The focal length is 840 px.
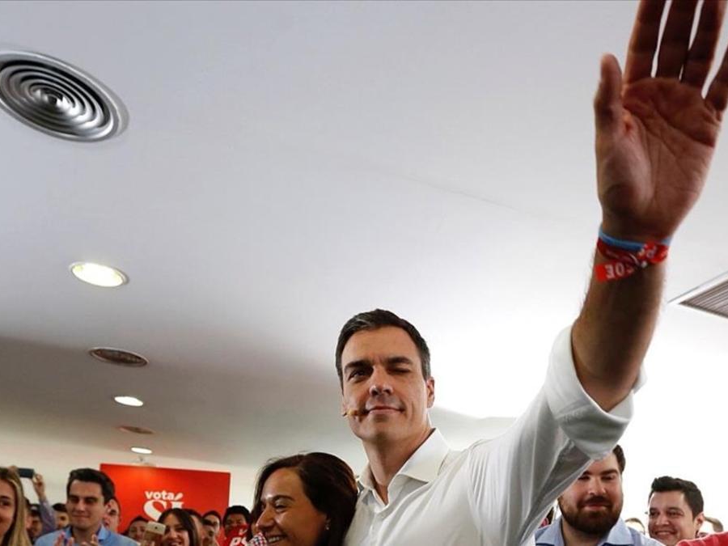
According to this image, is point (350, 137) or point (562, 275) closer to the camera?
point (350, 137)

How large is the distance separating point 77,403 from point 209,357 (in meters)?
2.56

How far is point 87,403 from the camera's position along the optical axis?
22.6ft

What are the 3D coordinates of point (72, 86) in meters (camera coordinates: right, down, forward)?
(-0.77, -0.49, 2.22)

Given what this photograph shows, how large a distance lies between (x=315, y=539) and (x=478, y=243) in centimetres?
160

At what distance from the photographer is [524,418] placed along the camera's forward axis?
92cm

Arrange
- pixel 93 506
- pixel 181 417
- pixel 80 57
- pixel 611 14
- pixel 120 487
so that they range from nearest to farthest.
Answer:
1. pixel 611 14
2. pixel 80 57
3. pixel 93 506
4. pixel 181 417
5. pixel 120 487

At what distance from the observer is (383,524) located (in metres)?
1.32

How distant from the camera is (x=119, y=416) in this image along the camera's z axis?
7.44 meters

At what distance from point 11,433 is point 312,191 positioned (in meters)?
7.74

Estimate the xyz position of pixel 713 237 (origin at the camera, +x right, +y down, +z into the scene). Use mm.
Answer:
(1134, -115, 2678)

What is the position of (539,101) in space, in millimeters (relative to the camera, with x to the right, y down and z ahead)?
(432, -423, 2050)

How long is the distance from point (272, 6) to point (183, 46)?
0.28 m

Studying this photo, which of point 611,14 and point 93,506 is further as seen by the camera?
point 93,506

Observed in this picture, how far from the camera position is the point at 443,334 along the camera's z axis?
4.05m

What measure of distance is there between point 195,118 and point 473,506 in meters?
1.54

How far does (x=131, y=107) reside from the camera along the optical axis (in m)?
2.29

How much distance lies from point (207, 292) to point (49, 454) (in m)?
8.34

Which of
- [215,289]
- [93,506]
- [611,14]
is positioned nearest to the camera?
[611,14]

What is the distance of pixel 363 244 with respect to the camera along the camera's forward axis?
123 inches

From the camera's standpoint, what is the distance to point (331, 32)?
6.19 feet

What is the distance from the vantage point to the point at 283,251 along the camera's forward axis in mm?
3228

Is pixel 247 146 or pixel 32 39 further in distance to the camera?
pixel 247 146
